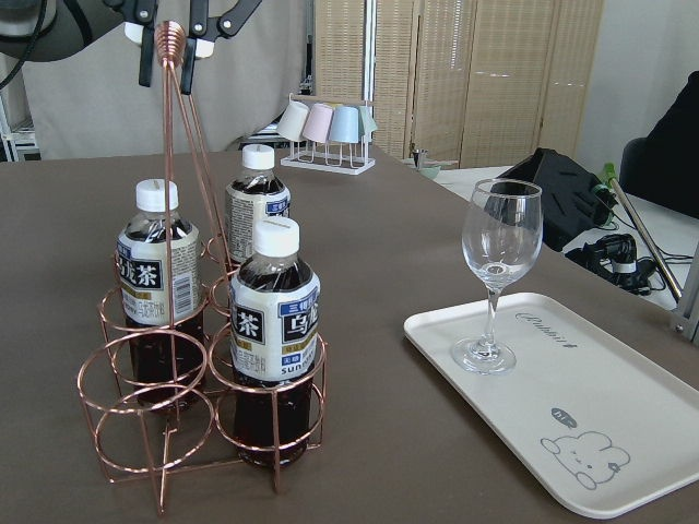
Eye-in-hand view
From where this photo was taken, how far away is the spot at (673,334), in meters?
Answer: 0.618 m
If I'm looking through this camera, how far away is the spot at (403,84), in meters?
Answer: 2.013 m
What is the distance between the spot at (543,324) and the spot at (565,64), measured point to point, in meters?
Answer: 2.176 m
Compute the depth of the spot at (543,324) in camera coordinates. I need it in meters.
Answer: 0.635 m
